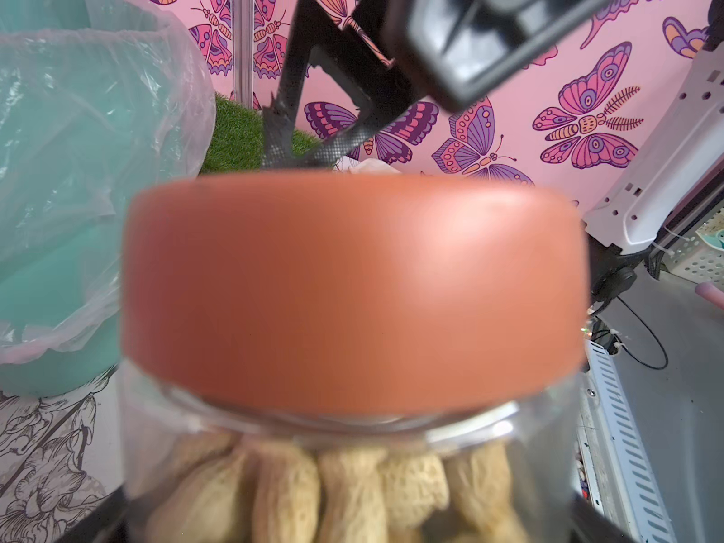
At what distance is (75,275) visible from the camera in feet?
0.638

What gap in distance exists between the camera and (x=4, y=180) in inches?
4.95

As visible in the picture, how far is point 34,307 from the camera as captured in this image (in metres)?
0.185

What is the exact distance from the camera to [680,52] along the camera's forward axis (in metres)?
0.526

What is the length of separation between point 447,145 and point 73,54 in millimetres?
677

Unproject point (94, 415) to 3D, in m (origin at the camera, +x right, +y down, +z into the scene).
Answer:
(-0.236, 0.119, 0.259)

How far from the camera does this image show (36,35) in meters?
0.128

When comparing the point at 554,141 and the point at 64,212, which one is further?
the point at 554,141

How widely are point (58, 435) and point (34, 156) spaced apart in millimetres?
232

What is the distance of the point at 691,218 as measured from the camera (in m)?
0.658

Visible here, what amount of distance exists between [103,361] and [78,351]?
36mm

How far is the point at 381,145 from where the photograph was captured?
743 millimetres

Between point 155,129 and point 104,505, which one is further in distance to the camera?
point 155,129

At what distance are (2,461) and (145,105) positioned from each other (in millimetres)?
278

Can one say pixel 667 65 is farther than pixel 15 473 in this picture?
Yes

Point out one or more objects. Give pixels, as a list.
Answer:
- peanuts (328, 488)

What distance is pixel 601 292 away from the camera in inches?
16.77

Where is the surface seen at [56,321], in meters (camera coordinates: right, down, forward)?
(-0.209, 0.032, 0.198)
